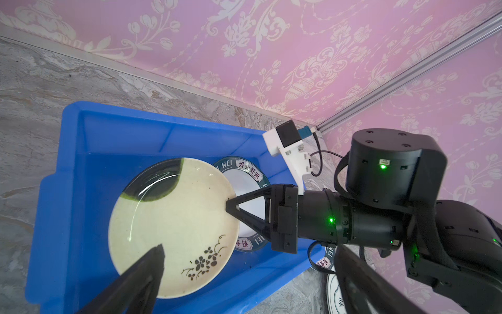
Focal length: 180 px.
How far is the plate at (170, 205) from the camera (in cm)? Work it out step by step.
Real size: about 15.0 cm
Edge pixels: (122, 192), (229, 258)
Apparent size = sqrt((229 - 122)^2 + (258 - 192)^2) = 126 px
Distance = focal length * real size / apparent size = 180 * 15.0 / 126 = 21.4 cm
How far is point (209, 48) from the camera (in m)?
0.378
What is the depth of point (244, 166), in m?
0.401
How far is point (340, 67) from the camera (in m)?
0.524
